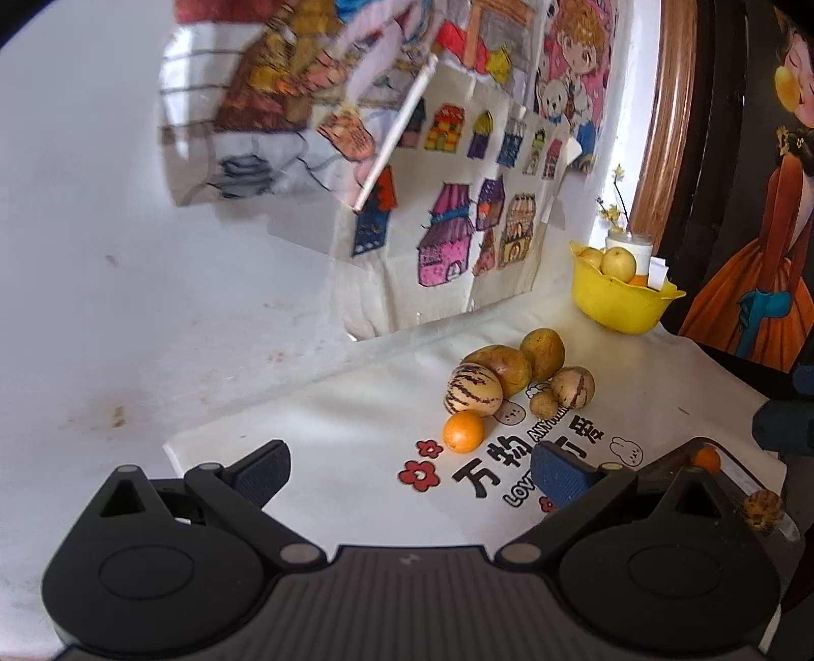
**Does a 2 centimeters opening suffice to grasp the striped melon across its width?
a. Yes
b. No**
b

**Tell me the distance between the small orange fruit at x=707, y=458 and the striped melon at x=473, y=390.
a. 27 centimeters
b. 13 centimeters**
a

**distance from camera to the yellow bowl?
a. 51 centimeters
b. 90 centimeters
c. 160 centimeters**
a

